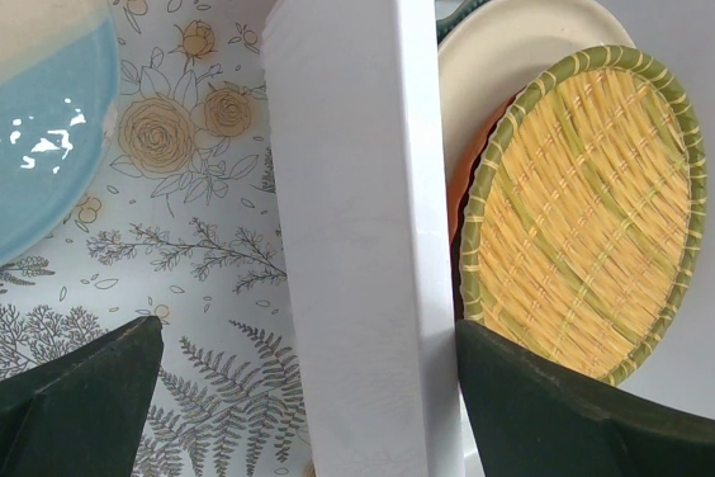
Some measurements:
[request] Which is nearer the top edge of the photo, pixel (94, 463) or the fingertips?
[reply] The fingertips are nearer the top of the photo than pixel (94, 463).
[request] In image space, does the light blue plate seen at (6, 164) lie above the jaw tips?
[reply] Yes.
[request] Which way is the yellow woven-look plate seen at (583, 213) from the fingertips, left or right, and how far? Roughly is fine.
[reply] Should be 14 centimetres to the right.
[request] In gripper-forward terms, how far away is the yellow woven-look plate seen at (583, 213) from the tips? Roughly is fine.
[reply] 10 centimetres forward.
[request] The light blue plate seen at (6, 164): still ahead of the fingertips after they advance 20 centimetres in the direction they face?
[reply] No.
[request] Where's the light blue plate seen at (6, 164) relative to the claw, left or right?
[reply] Left, that's it.
